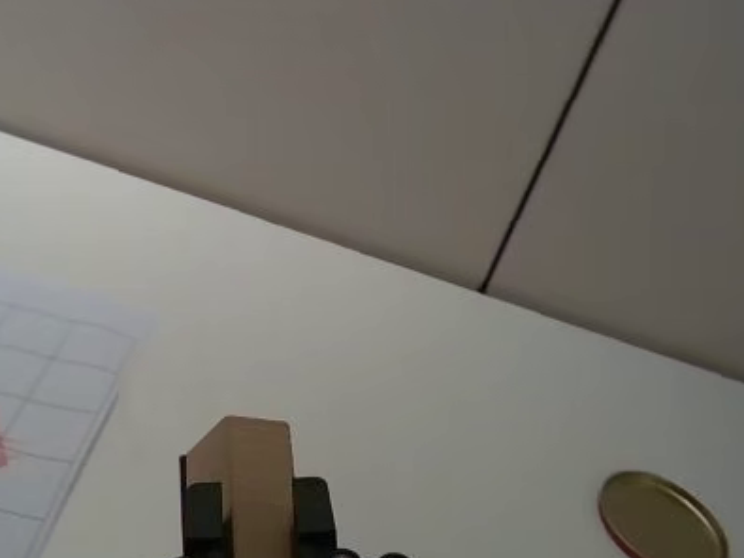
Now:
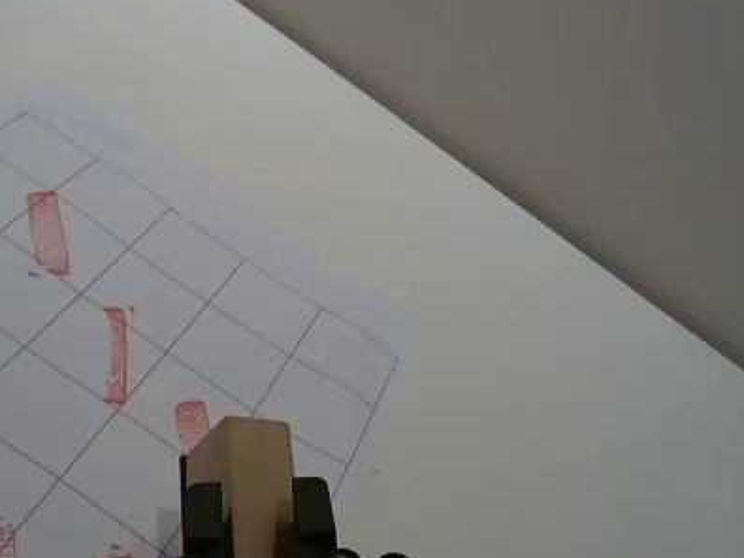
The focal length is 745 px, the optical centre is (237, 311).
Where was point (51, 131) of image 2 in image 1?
out of view
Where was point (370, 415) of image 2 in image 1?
[117, 380]
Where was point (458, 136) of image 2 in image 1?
[179, 179]
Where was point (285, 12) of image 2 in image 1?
[30, 130]
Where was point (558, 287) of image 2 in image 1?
[271, 261]
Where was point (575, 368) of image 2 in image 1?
[284, 311]
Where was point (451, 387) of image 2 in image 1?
[181, 347]
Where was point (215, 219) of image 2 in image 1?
out of view
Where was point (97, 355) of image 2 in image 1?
out of view
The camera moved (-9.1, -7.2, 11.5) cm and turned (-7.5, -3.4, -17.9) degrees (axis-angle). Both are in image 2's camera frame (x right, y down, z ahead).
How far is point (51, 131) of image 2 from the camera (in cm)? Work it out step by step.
Match in image 1: out of view, so can't triangulate
Depth by eye ≈ 31.2 cm
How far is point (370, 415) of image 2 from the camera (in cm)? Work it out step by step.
Match in image 1: (117, 380)
Lens distortion: small
Without the rotation = (117, 380) rotated by (7.5, 3.4, 17.9) degrees = (161, 251)
Parallax in x = 161 − 370 = -209 px
Pixels from centre = 161 − 237 = -76 px
Depth = (focal length × move right − pixels from centre × move ahead) / parallax = (745 × (-9.1) − (-76) × 11.5) / (-209) = (-6779.5 − (-874)) / (-209) = -5905.5 / (-209) = 28.3 cm
